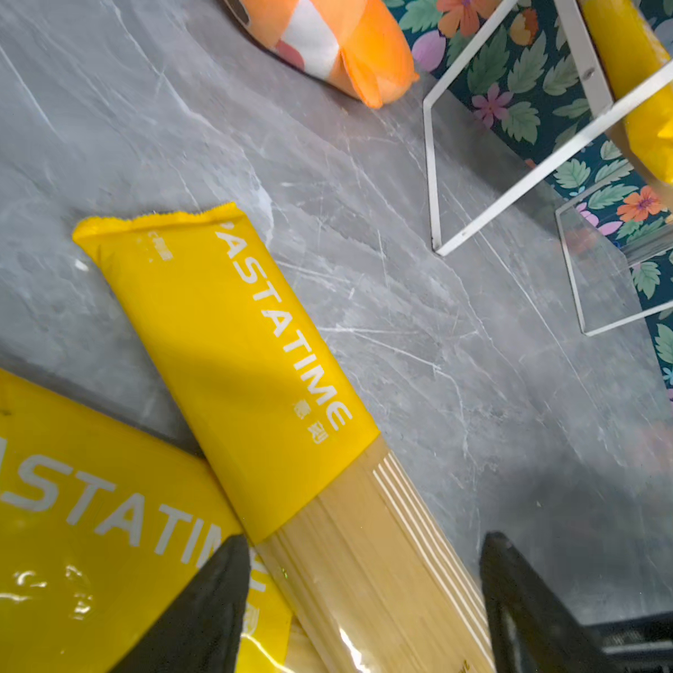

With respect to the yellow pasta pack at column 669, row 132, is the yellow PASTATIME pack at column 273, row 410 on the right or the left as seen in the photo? left
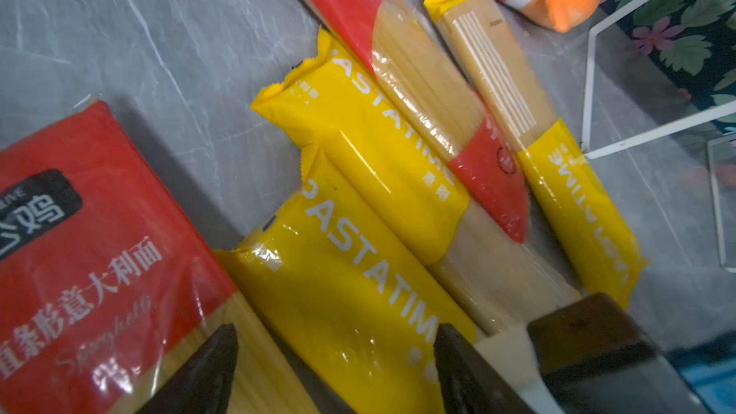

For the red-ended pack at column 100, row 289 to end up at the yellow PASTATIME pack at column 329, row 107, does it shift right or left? right
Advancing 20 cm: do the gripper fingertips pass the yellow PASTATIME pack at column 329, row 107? yes
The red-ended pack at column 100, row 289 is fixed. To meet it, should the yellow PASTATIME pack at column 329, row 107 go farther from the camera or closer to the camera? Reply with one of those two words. closer
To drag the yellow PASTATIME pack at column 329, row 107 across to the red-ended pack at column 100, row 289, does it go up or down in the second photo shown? down
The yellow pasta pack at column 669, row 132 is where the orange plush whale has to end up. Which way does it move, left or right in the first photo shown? right
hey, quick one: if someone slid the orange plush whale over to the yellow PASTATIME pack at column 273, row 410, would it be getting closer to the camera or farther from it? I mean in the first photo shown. closer
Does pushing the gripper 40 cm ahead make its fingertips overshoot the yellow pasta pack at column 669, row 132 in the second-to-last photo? yes
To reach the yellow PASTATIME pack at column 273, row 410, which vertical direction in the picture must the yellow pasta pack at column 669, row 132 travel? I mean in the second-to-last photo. down
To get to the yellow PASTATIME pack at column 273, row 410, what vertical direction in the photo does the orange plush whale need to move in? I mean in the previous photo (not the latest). down
